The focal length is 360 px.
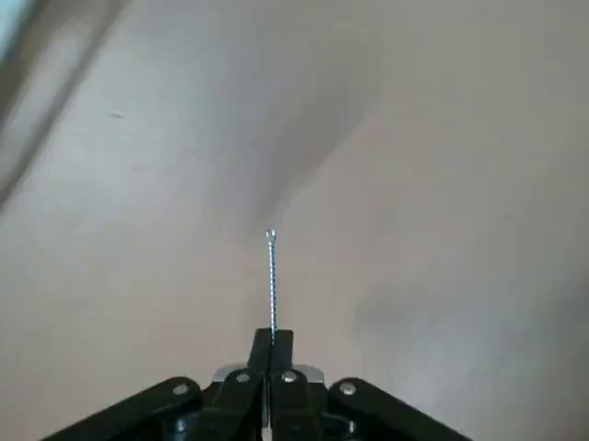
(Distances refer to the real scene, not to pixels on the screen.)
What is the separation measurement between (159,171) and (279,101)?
8.0cm

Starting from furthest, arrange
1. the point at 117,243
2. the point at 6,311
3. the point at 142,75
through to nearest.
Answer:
the point at 6,311 → the point at 117,243 → the point at 142,75

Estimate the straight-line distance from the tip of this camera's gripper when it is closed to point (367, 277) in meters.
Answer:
0.07

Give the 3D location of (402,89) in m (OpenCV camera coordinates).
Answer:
(0.053, -0.066, 0.177)

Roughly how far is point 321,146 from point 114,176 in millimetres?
124

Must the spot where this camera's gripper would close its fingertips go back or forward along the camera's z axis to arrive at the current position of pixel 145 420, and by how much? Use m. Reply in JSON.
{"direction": "back", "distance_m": 0.066}

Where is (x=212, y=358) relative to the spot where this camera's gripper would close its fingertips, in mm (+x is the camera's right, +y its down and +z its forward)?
(-45, 33, 70)

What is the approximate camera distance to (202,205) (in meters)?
0.21

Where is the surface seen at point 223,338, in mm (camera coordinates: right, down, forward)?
(-45, 73, 222)

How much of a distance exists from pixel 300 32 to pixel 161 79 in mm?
80

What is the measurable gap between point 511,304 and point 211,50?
21.0 centimetres

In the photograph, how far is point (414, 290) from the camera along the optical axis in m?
0.20

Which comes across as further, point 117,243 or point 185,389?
point 117,243

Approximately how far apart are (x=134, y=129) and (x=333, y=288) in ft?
0.48

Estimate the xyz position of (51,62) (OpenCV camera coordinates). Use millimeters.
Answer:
(-140, -92, 203)

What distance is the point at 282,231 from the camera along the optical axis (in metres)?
0.20

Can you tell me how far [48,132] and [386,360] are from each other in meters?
0.24

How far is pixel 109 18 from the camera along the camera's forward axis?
0.632ft

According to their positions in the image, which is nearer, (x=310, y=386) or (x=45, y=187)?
(x=310, y=386)

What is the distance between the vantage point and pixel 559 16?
16.1 centimetres

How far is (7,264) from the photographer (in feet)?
0.78

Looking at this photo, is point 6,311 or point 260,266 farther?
point 6,311

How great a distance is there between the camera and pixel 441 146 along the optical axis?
0.589 ft

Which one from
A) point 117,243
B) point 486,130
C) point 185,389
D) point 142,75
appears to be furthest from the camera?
point 117,243

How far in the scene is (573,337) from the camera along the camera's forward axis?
0.617 ft

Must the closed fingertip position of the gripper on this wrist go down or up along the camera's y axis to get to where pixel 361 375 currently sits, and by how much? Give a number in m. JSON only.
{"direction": "down", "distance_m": 0.037}

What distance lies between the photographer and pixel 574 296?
184 mm
